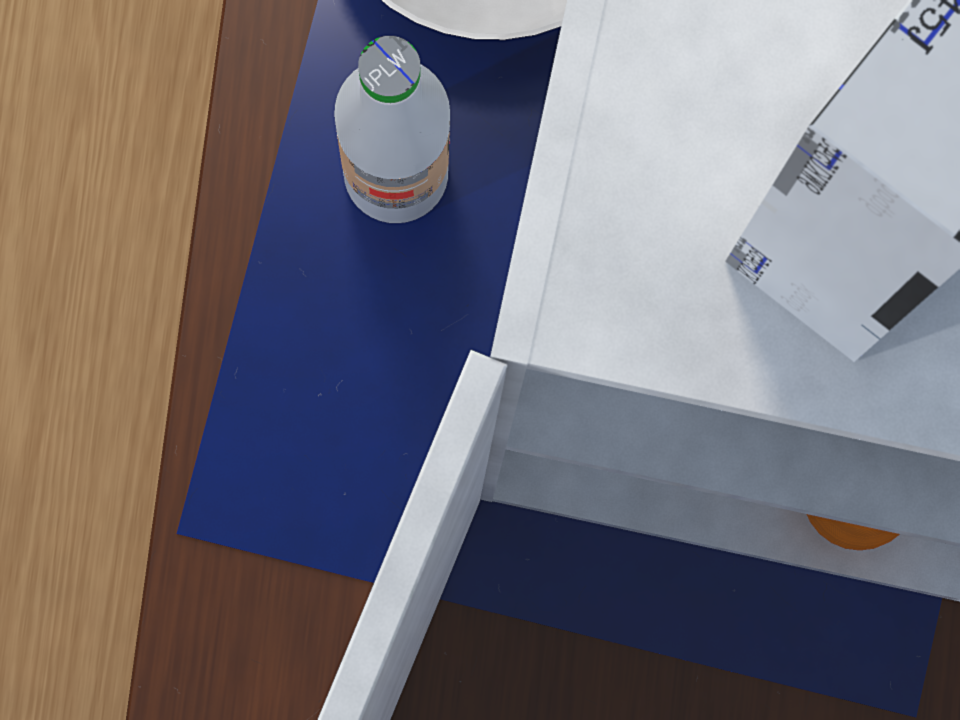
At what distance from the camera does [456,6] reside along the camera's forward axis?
1.441 meters

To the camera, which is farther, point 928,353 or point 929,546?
point 929,546

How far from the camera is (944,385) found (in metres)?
0.895

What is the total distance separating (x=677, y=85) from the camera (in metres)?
0.909

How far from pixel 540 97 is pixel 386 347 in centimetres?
17.1

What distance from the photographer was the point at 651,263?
0.899 metres

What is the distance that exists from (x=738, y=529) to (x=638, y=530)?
0.056 m

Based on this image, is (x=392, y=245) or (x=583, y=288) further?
(x=392, y=245)

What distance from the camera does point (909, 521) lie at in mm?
1147

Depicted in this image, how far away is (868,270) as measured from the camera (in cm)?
78.2

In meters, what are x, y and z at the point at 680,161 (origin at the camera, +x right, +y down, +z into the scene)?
(0.072, -0.071, 0.905)

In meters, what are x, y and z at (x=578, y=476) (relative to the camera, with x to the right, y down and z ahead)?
(0.055, 0.065, 1.407)

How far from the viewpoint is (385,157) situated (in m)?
1.294

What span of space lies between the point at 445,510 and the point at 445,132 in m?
0.454

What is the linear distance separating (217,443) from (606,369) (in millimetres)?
562

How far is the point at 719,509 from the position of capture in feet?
4.613

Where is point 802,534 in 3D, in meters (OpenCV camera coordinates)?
(0.180, 0.097, 1.405)

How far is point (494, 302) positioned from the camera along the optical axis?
143.4 cm

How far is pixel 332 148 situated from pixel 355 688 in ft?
2.031

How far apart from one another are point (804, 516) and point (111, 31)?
3.145 feet
